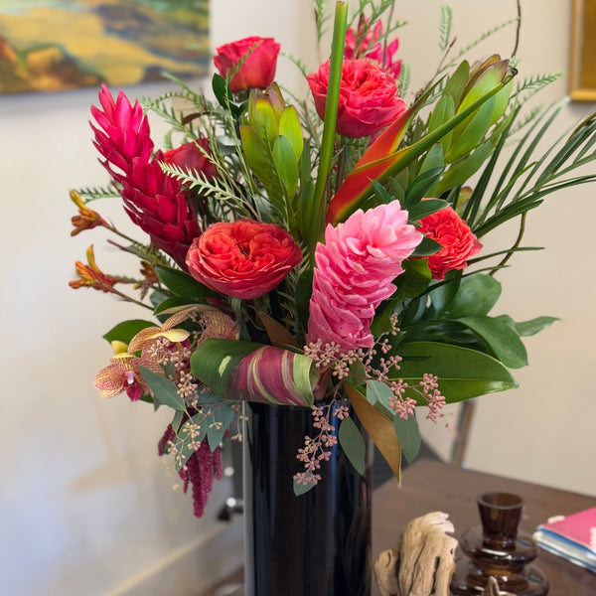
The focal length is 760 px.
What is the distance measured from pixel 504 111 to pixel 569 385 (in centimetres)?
157

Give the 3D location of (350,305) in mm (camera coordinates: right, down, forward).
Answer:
(39, 6, 567)

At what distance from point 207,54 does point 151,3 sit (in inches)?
8.9

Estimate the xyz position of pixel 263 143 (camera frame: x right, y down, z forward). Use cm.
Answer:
(-3, -12, 60)

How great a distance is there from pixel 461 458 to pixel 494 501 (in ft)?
3.35

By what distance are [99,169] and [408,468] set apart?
941 millimetres

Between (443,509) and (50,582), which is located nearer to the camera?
(443,509)

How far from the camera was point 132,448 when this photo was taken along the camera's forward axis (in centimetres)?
186

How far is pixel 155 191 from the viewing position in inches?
24.2

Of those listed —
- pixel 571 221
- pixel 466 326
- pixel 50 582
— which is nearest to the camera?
pixel 466 326

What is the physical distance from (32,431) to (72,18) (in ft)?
2.77

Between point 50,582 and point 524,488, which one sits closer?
point 524,488

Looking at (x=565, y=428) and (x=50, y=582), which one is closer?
(x=50, y=582)

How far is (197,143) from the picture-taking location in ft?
2.16

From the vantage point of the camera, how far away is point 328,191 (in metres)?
0.68

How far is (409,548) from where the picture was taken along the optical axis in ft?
2.46

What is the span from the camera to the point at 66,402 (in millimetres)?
1668

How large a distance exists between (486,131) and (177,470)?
0.38 m

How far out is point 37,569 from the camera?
163 cm

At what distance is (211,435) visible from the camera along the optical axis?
25.5 inches

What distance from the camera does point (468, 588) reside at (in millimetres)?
778

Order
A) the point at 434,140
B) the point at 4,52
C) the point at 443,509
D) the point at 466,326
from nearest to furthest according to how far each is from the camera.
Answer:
the point at 434,140 < the point at 466,326 < the point at 443,509 < the point at 4,52

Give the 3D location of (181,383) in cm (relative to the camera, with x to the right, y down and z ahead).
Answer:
(-10, 7, 63)
